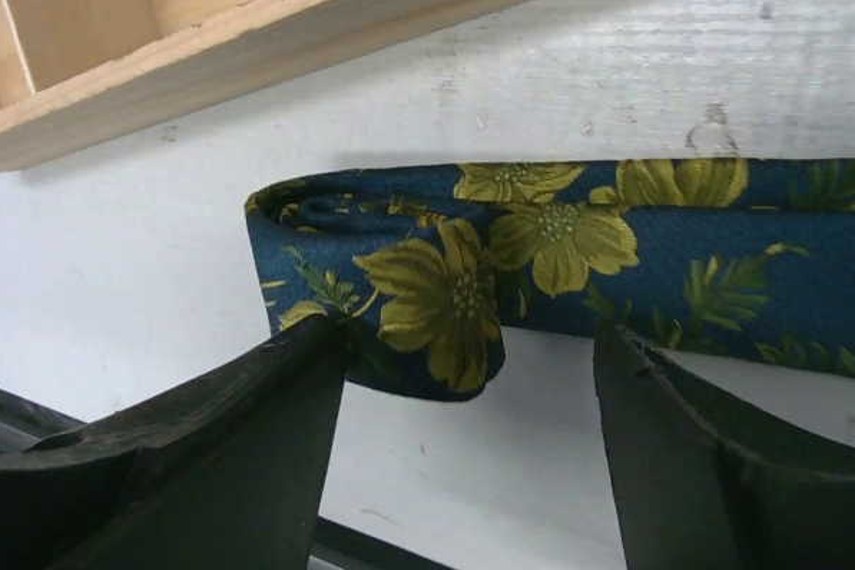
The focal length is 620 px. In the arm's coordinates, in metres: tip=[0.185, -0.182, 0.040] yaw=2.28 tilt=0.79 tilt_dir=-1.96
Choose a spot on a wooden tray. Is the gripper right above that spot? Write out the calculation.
Wooden tray: pixel (85, 20)
Spot straight below the gripper: (463, 328)
Offset right in the image ≈ -0.130 m
Offset up in the image ≈ 0.079 m
Image right, in the arm's axes = (cos(yaw), sin(yaw)) = (cos(2.28), sin(2.28)) = (-0.651, 0.759)
Image up, in the arm's axes = (-sin(yaw), cos(yaw)) = (-0.759, -0.651)
Move = offset right × image right + offset up × image up = -0.130 × (-0.651, 0.759) + 0.079 × (-0.759, -0.651) = (0.025, -0.150) m
New position = tip + move = (0.185, -0.182) + (0.025, -0.150) = (0.210, -0.332) m
Length of the move = √(0.025² + (-0.150)²) = 0.152 m
Lined up (within 0.02 m)? 0.152 ≥ 0.02, so no
